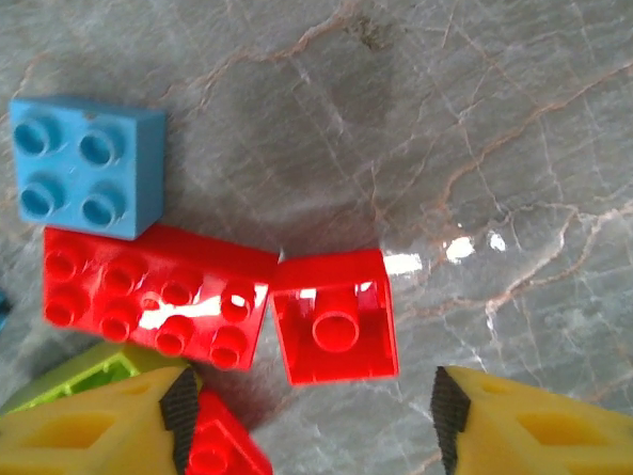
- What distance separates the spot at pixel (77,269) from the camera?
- 11.3 cm
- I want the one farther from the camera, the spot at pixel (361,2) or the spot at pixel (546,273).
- the spot at pixel (546,273)
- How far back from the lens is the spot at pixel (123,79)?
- 11.4 cm
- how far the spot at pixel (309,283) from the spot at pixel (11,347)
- 12.0 cm
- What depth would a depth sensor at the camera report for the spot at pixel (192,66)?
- 11.2 cm
